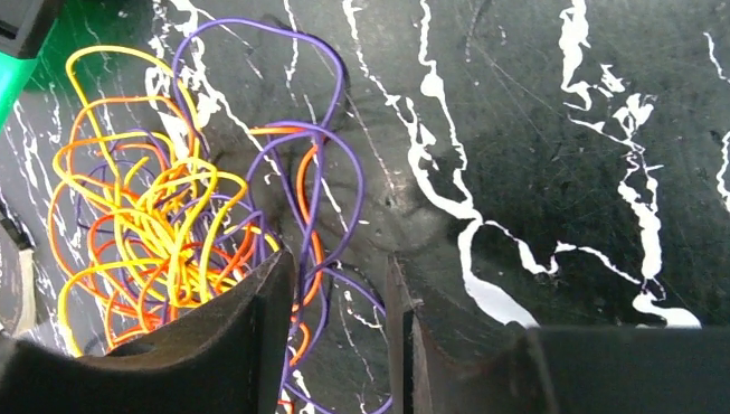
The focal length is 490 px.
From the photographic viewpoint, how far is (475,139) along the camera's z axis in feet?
0.457

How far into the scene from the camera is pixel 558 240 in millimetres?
135

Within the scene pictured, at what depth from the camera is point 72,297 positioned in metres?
0.416

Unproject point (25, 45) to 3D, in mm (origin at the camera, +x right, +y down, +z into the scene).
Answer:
(-158, -75, 221)

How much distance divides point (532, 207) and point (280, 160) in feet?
0.329

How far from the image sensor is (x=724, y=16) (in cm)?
9.7

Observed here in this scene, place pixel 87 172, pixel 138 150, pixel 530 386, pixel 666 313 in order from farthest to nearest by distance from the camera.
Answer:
pixel 87 172, pixel 138 150, pixel 666 313, pixel 530 386

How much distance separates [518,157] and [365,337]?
0.338 feet

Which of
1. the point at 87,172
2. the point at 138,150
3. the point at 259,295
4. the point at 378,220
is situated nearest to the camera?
the point at 259,295

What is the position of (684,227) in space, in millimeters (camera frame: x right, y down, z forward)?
(76, 5, 115)

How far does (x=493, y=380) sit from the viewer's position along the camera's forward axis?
1.72 inches

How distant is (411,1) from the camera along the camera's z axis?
0.136m

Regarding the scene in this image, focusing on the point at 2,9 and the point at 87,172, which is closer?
the point at 2,9

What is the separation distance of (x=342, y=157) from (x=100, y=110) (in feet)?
0.569

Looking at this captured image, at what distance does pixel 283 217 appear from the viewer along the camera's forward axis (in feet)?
0.668

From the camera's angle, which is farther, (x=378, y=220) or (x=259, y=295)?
(x=378, y=220)

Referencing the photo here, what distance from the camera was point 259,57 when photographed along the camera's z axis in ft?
0.589

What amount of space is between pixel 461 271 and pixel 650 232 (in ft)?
0.188

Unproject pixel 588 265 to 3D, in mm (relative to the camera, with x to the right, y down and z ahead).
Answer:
(61, 16, 132)

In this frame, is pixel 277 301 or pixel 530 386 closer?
pixel 530 386

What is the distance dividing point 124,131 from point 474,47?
206 mm

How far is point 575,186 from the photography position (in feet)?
0.417

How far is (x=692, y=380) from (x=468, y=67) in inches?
4.45
